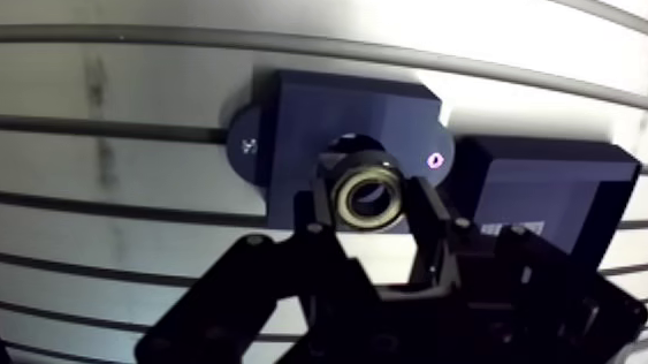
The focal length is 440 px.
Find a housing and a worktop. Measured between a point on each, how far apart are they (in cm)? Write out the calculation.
Housing: pixel (353, 115), depth ≈ 19.6 cm
Worktop: pixel (96, 0), depth ≈ 18.6 cm
Difference in the image plane ≈ 13.2 cm
Depth difference = 19.6 − 18.6 = 1.0 cm
Distance = √(difference in the image plane² + depth difference²) = √(13.2² + 1.0²) = 13.2 cm
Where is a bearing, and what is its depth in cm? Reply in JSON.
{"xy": [368, 197], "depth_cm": 18.0}
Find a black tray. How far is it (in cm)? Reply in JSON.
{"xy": [549, 174], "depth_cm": 21.0}
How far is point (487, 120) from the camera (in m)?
0.23
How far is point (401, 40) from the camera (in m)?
0.20
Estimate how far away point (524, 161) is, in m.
0.20
